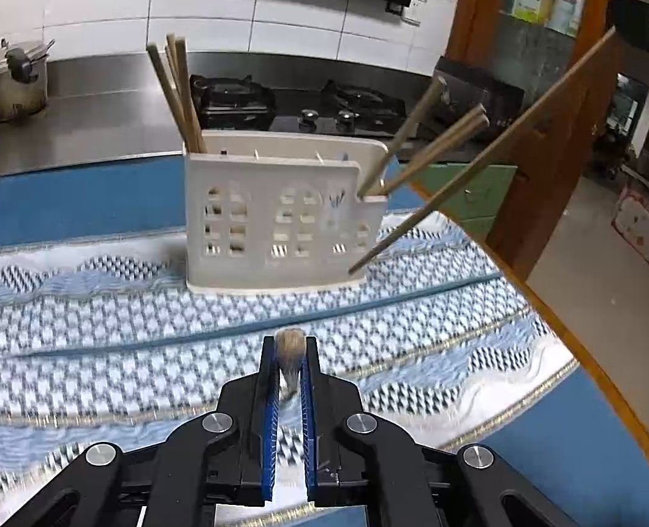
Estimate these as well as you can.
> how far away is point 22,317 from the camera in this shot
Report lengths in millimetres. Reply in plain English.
In camera coordinates, point 22,317 has a depth of 269mm.
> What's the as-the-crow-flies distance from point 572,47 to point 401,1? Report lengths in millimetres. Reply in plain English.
Point 572,47 and point 401,1 sit about 640mm from each other.
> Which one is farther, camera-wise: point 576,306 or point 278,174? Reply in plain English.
Checking point 576,306 against point 278,174, the farther from the camera turns out to be point 576,306.
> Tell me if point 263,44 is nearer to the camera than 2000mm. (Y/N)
Y
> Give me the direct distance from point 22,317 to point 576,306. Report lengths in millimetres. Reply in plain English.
The real-world distance between point 22,317 and point 576,306 is approximately 2559mm.
